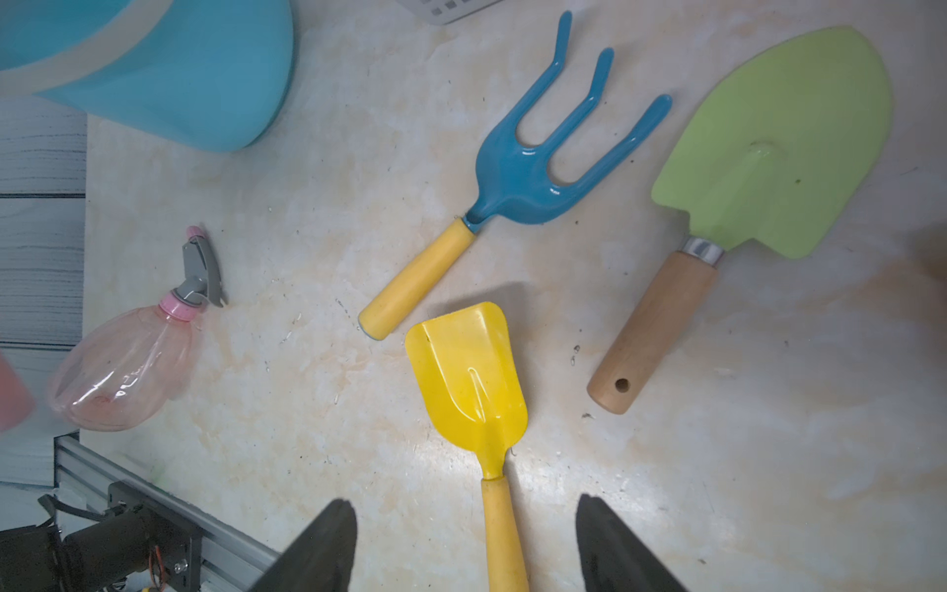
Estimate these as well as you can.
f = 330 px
### Give the end-effector-frame move to the blue fork at [521, 194], all three parts.
A. left 3.1 cm, up 5.8 cm and forward 14.4 cm
B. right 3.1 cm, down 5.8 cm and forward 14.4 cm
C. right 3.1 cm, up 5.8 cm and forward 14.4 cm
D. left 3.1 cm, down 5.8 cm and forward 14.4 cm
C. right 3.1 cm, up 5.8 cm and forward 14.4 cm

### Fingertips to the yellow shovel at [458, 346]: how far?
A. 11.8 cm
B. 6.0 cm
A. 11.8 cm

